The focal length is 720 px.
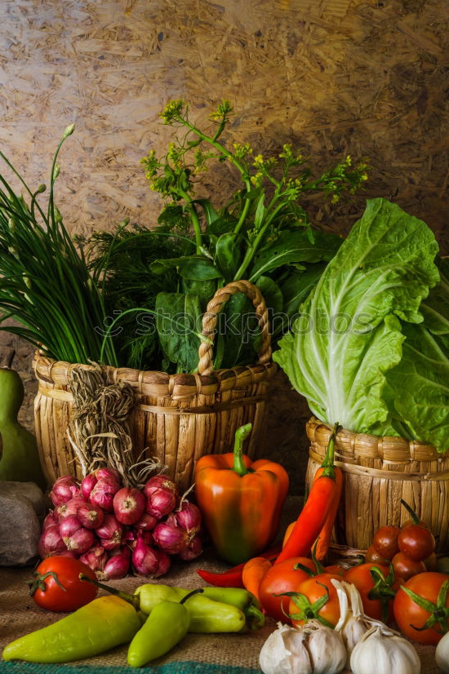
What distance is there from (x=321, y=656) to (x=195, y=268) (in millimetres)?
1284

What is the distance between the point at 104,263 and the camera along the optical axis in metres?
2.60

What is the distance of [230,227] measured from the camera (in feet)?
8.29

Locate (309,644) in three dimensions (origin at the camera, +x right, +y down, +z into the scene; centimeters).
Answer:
(19, 68, 160)

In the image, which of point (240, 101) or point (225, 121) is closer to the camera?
point (225, 121)

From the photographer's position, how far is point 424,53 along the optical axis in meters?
2.86

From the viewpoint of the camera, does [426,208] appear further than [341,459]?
Yes

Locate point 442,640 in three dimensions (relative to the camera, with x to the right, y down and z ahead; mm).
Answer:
(494, 688, 1632)

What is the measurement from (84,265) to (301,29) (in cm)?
132

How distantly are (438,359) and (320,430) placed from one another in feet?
1.38

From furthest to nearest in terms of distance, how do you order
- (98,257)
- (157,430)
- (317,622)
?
1. (98,257)
2. (157,430)
3. (317,622)

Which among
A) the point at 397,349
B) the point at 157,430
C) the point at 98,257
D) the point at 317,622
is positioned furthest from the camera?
the point at 98,257

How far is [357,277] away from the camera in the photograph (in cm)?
214

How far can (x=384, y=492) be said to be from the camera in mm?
2139

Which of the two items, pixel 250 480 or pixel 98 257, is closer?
pixel 250 480

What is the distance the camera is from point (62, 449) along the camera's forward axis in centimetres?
248

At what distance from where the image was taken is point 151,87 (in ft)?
9.66

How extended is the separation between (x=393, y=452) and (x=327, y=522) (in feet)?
0.92

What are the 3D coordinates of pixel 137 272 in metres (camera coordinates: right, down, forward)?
(-0.32, -0.24, 2.61)

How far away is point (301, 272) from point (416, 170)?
79cm

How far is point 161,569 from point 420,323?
3.51 feet

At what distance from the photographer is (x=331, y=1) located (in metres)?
2.85

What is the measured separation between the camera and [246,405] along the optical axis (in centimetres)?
249
